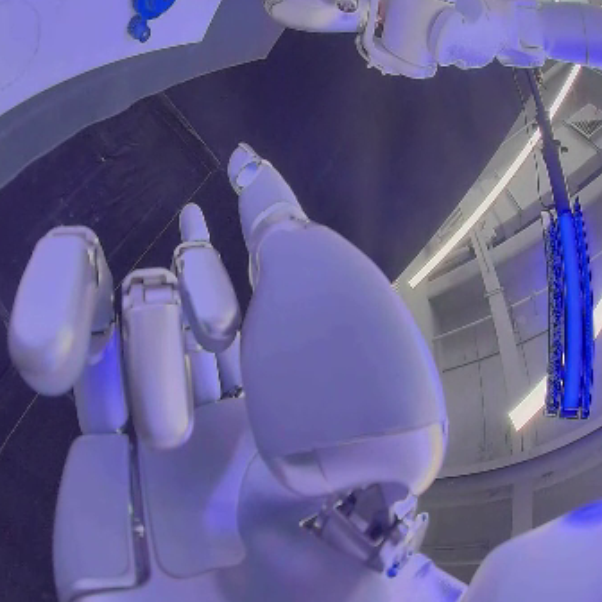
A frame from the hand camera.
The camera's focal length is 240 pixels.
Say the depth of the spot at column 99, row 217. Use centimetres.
56.7 cm.

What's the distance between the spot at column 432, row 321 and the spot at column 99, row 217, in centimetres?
316.4 cm.

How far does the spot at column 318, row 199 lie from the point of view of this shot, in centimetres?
103.8 cm.

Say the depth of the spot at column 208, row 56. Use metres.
0.331 m.

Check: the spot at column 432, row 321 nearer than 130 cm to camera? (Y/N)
N.

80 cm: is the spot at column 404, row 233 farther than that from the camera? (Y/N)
Y.

